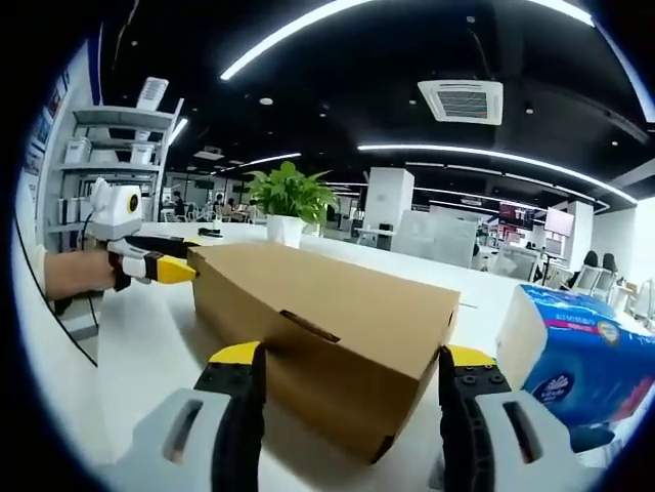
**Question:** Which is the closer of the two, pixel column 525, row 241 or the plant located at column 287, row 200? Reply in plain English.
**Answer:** Out of pixel column 525, row 241 and the plant located at column 287, row 200, closest to the camera is the plant located at column 287, row 200.

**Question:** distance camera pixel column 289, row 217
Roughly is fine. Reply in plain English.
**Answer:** The photo places pixel column 289, row 217 at a depth of 779 mm.

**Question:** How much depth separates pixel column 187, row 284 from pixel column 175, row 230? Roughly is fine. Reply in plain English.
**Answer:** The distance from the camera to pixel column 175, row 230 exceeds that to pixel column 187, row 284 by 562 mm.

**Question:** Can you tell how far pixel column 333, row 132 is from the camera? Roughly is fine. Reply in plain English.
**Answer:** From the lens, pixel column 333, row 132 is about 3785 mm away.

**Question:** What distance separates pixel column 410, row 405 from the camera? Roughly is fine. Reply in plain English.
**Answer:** The range from the camera to pixel column 410, row 405 is 71 mm.

